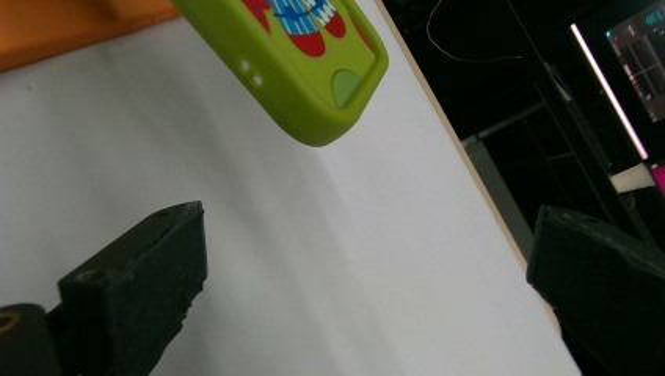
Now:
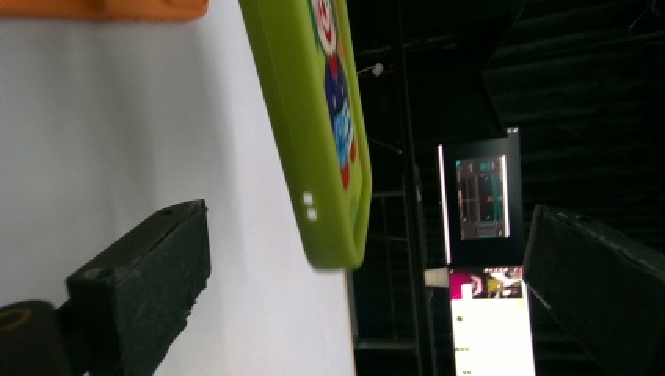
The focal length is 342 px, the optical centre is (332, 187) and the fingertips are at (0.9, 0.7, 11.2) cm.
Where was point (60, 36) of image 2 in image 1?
[104, 54]
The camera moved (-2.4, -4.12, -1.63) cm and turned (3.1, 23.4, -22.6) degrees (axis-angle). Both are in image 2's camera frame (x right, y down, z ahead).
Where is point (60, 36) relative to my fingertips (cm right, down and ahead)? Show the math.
Same point in image 1: (104, 54)
Lens distortion: small
Without the rotation = (104, 54) rotated by (-3.1, -23.4, 22.6) degrees = (-58, -119)
Shift in y = -119 - 36 = -155 px
Pixels from centre = -119 - 187 = -306 px
Depth = (focal length * move down - pixels from centre * move ahead) / shift = (342 * (-4.12) - (-306) * (-1.63)) / (-155) = (-1409.04 - 498.78) / (-155) = -1907.82 / (-155) = 12.3 cm
Right of the camera = (x - centre x) * depth / focal length = (60 - 332) * 12.3 / 342 = -9.8 cm
Down from the camera = (y - centre y) * depth / focal length = (36 - 187) * 12.3 / 342 = -5.4 cm
From the fingertips = (right, down, depth) - fingertips = (-9.8, -5.4, 12.3) - (0.9, 0.7, 11.2) = (-10.7, -6.1, 1.1) cm
Is that point where the fingertips would close? no
